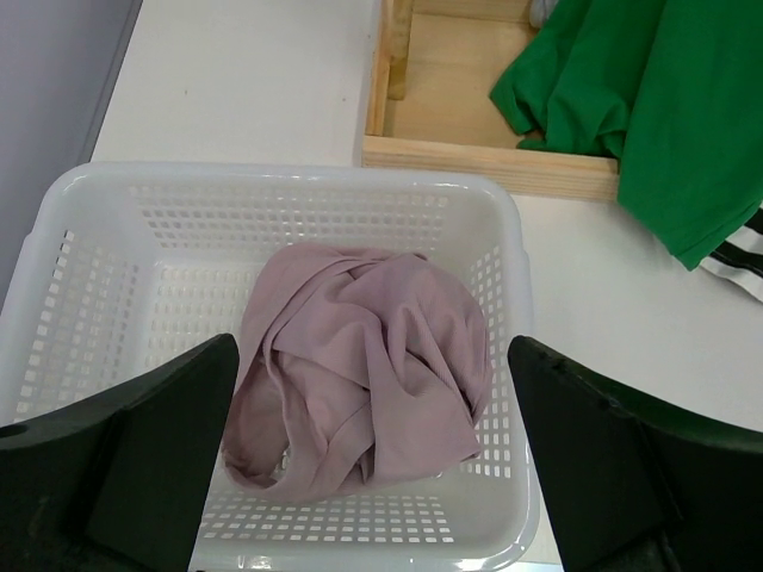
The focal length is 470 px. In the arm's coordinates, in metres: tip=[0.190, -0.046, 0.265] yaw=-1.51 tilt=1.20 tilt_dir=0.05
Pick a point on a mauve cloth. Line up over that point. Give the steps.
Mauve cloth: pixel (366, 372)
Going straight down, the gripper lands at: (372, 400)
Error right in the image ~ -0.005 m
Error up in the image ~ 0.019 m
Image right, in the arm's axes = (cos(yaw), sin(yaw)) = (cos(-1.51), sin(-1.51)) = (0.061, -0.998)
Image up, in the arm's axes = (-sin(yaw), cos(yaw)) = (0.998, 0.061)
Move = error right * image right + error up * image up = -0.005 * (0.061, -0.998) + 0.019 * (0.998, 0.061) = (0.019, 0.006) m
Target = tip + move = (0.190, -0.046) + (0.019, 0.006) = (0.209, -0.040) m
Length of the move = sqrt(0.019**2 + 0.006**2) = 0.01992 m
Lined up before the move (within 0.02 m)? 0.01992 < 0.02, so yes
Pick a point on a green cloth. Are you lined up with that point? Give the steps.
Green cloth: pixel (663, 74)
Going straight down, the gripper lands at: (372, 400)
Error right in the image ~ 0.215 m
Error up in the image ~ 0.242 m
Image right, in the arm's axes = (cos(yaw), sin(yaw)) = (cos(-1.51), sin(-1.51)) = (0.061, -0.998)
Image up, in the arm's axes = (-sin(yaw), cos(yaw)) = (0.998, 0.061)
Move = error right * image right + error up * image up = 0.215 * (0.061, -0.998) + 0.242 * (0.998, 0.061) = (0.255, -0.200) m
Target = tip + move = (0.190, -0.046) + (0.255, -0.200) = (0.445, -0.246) m
Length of the move = sqrt(0.255**2 + (-0.200)**2) = 0.324 m
Lined up (within 0.02 m)? 0.324 >= 0.02, so no
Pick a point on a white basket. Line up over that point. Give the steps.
White basket: pixel (141, 261)
Going straight down, the gripper lands at: (372, 400)
Error right in the image ~ -0.208 m
Error up in the image ~ 0.125 m
Image right, in the arm's axes = (cos(yaw), sin(yaw)) = (cos(-1.51), sin(-1.51)) = (0.061, -0.998)
Image up, in the arm's axes = (-sin(yaw), cos(yaw)) = (0.998, 0.061)
Move = error right * image right + error up * image up = -0.208 * (0.061, -0.998) + 0.125 * (0.998, 0.061) = (0.112, 0.215) m
Target = tip + move = (0.190, -0.046) + (0.112, 0.215) = (0.302, 0.169) m
Length of the move = sqrt(0.112**2 + 0.215**2) = 0.242 m
Lined up before the move (within 0.02 m)? 0.242 >= 0.02, so no
